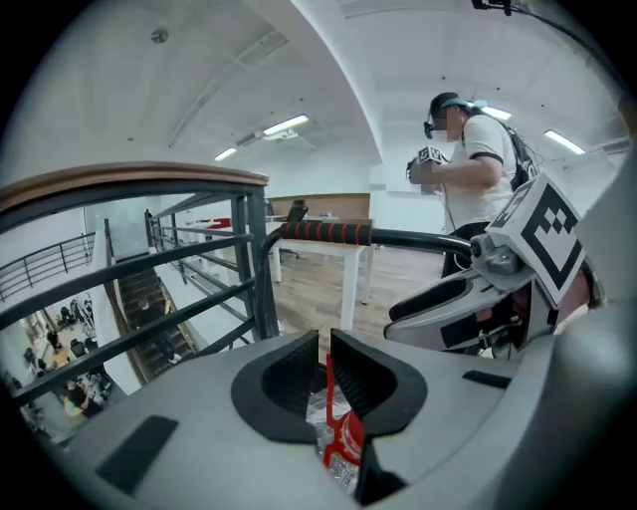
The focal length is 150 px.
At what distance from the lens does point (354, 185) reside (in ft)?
13.18

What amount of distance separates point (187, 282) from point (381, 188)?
4.40m

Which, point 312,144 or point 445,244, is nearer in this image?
point 445,244

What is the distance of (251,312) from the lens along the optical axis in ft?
2.37

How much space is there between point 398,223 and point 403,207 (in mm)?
441

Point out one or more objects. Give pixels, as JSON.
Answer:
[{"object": "thin red handle", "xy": [329, 389]}]

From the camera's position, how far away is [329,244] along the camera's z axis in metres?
0.66

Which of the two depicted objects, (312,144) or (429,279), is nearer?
(429,279)

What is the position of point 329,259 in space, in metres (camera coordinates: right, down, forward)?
(0.093, 0.093, 2.942)

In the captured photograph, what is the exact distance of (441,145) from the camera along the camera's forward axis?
2598 mm

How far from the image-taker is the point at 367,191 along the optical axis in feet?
12.87

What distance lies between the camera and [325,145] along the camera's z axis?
4.00m

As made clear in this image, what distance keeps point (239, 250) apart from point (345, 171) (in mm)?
4215

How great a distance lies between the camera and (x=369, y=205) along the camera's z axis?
396.5 centimetres

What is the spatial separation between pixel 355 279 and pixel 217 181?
2.165 ft

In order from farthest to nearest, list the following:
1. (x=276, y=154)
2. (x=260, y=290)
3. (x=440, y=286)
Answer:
(x=276, y=154)
(x=260, y=290)
(x=440, y=286)

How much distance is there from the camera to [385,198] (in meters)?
3.73

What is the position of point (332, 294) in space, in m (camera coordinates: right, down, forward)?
(0.088, 0.453, 1.693)
